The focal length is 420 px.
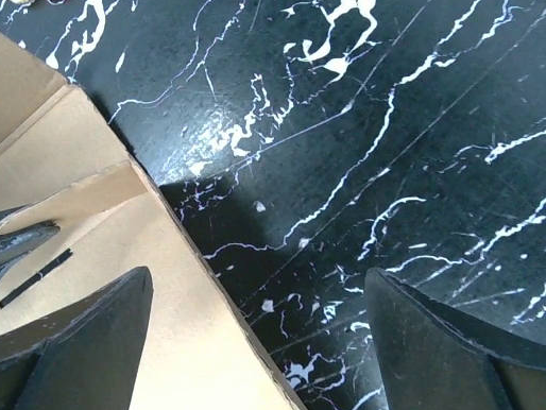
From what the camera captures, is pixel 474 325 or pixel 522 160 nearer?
pixel 474 325

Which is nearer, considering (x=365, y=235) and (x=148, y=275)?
(x=148, y=275)

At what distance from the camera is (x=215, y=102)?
0.203m

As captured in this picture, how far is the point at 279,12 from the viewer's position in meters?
0.195

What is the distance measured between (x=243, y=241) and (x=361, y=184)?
62 millimetres

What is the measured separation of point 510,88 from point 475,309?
0.097m

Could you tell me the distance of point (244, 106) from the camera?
0.200 m

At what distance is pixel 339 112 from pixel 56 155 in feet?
0.474

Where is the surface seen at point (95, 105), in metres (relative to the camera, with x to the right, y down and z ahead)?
(-0.091, -0.051, 0.212)

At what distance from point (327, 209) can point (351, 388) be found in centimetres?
8.7

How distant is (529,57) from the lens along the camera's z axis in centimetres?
17.9

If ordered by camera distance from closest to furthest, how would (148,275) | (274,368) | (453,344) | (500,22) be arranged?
(453,344) → (148,275) → (500,22) → (274,368)

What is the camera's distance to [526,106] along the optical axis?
180 mm

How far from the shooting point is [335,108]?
0.635 ft

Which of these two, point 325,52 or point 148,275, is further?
point 325,52

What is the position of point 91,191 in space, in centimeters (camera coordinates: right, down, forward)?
(-7.5, -0.5, 16.9)

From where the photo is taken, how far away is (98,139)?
209 mm

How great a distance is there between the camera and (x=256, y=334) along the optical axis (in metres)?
0.205

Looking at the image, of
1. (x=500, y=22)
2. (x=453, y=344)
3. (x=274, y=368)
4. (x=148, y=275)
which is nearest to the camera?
(x=453, y=344)

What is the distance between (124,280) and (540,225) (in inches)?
6.73

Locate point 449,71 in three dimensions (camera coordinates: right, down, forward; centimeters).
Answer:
(7.7, -5.8, 18.5)

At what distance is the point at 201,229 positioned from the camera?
20.7 centimetres

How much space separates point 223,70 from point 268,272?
0.327 ft
